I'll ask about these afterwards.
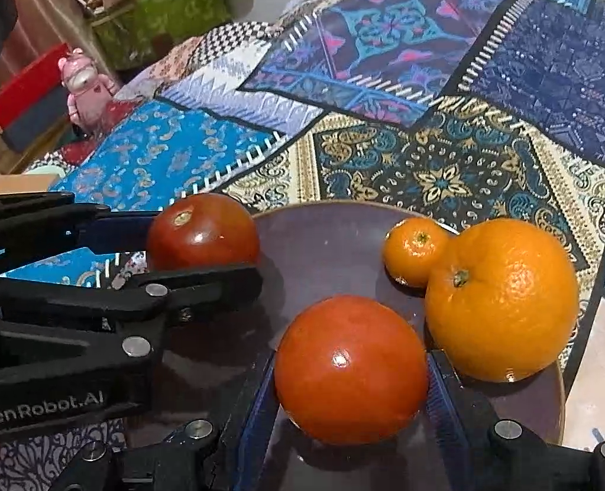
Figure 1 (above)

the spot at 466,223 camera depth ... 7.6 in.
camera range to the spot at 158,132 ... 12.4 in.
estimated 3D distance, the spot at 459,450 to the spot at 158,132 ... 13.3 in.
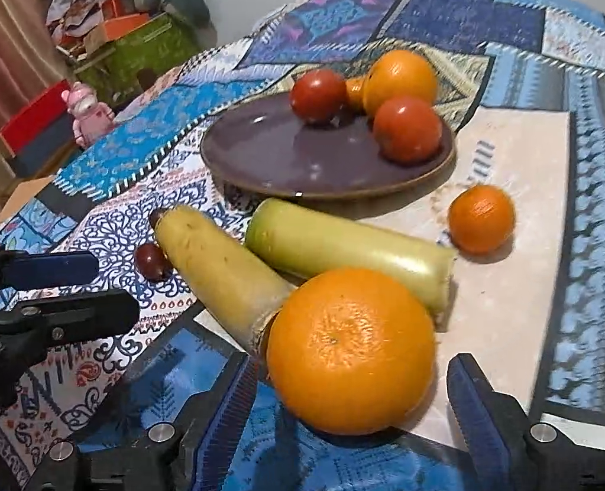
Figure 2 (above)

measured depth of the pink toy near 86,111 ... 33.5 in.
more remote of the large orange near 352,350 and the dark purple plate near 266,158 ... The dark purple plate.
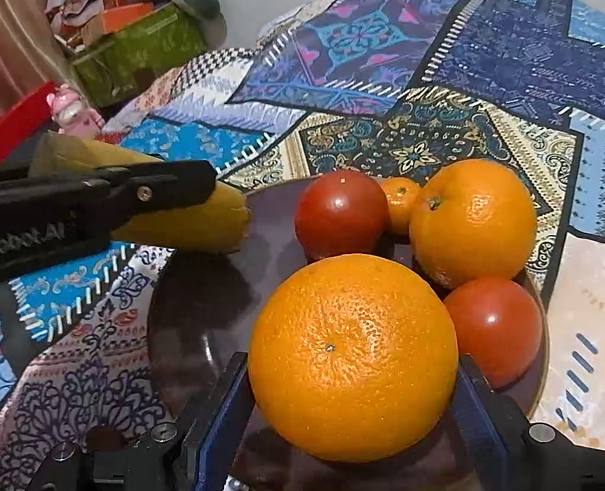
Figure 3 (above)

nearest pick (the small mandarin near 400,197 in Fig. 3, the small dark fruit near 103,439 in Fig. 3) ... The small dark fruit.
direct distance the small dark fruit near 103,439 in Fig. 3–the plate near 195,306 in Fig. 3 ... 3.2 in.
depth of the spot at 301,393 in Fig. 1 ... 3.7 in.
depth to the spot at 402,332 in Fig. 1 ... 3.9 in.
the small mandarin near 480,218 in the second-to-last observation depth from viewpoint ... 6.5 in.
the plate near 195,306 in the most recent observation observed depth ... 7.0 in.
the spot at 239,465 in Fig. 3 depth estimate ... 4.5 in.
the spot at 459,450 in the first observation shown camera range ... 2.6 in.
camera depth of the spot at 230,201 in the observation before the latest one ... 9.8 in.
